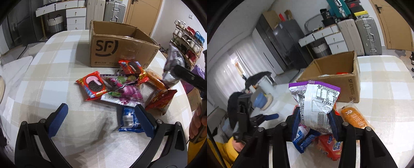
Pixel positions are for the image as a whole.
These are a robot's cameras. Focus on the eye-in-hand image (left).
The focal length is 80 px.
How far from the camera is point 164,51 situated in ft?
5.810

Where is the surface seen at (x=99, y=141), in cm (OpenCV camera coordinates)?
(-0.7, 11.6, 13.0)

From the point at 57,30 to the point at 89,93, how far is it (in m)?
2.095

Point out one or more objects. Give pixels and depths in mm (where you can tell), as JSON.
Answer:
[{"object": "open SF cardboard box", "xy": [113, 49], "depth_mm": 209}, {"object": "red bag", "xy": [161, 99]}, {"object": "blue packet", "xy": [127, 119], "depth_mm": 154}, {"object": "shoe rack", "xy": [186, 42]}, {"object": "orange bread pack", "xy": [155, 81]}]

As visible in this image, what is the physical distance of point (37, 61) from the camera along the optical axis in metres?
0.258

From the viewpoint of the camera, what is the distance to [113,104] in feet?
0.607

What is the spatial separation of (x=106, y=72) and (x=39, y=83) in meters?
0.224

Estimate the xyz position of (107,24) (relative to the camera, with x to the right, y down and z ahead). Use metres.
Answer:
(0.021, -0.280, 0.294)

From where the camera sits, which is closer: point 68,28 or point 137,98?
point 137,98

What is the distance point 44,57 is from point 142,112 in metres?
0.396

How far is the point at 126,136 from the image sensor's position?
0.140m

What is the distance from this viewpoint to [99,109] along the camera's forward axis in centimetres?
17.2

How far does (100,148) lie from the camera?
0.394ft

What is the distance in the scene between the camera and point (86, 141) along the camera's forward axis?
12.6 centimetres

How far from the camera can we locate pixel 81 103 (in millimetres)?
177

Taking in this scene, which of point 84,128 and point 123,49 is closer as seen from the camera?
point 84,128

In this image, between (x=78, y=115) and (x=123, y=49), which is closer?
(x=78, y=115)

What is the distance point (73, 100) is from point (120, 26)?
376mm
